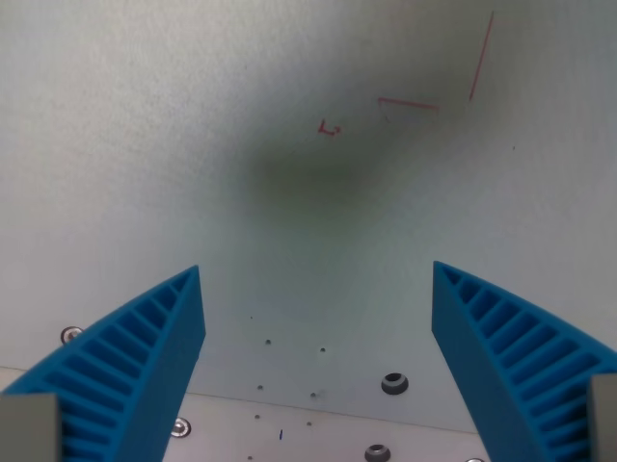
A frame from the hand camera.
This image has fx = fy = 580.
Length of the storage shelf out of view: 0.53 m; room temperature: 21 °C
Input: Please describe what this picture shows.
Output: The picture shows a pale, largely bare surface with a few thin red marks and some small dark holes and ring-shaped fittings, viewed between two blue ridged gripper fingers.
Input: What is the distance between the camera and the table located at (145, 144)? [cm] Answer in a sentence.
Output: The distance from the camera to the table located at (145, 144) is 30.4 cm.
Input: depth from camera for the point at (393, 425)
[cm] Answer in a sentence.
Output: The camera depth at the point at (393, 425) is 38.5 cm.
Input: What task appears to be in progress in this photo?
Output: No clear task; the gripper is empty
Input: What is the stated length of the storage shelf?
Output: 0.53 m
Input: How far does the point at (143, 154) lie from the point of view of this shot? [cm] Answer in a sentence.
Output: Relative to the camera, the point at (143, 154) sits at a depth of 30.7 cm.
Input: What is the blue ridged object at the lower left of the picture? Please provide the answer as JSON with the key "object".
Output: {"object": "gripper finger"}
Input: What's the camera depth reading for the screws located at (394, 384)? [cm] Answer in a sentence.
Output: The estimated depth of the screws located at (394, 384) from the camera is 37.3 cm.
